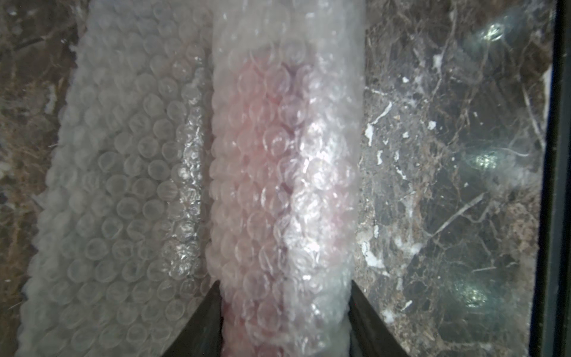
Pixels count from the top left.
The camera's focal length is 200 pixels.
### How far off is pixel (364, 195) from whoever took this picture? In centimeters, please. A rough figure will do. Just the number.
13

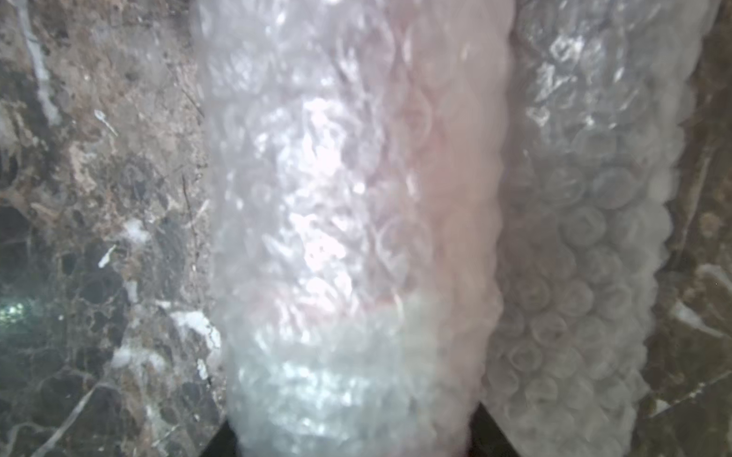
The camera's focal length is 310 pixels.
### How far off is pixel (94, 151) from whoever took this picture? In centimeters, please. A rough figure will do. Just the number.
10

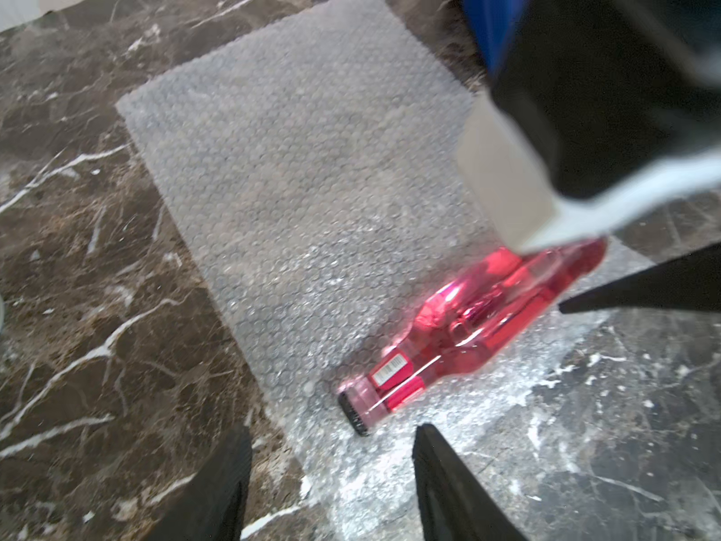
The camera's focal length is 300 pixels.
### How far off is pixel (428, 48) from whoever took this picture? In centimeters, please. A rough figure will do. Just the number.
34

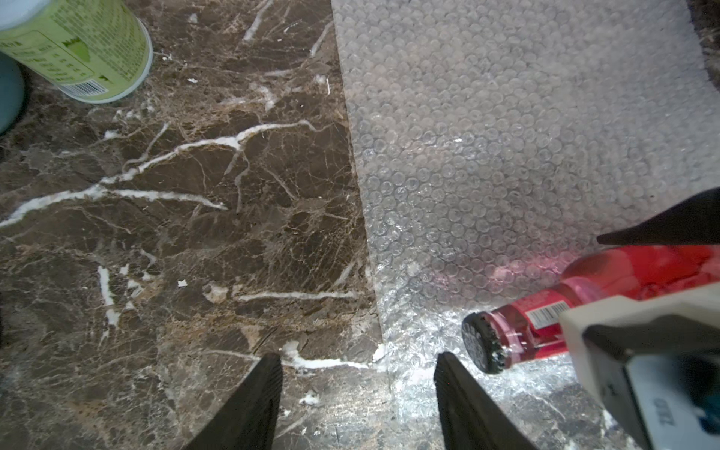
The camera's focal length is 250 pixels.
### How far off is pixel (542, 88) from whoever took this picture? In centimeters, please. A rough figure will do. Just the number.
20

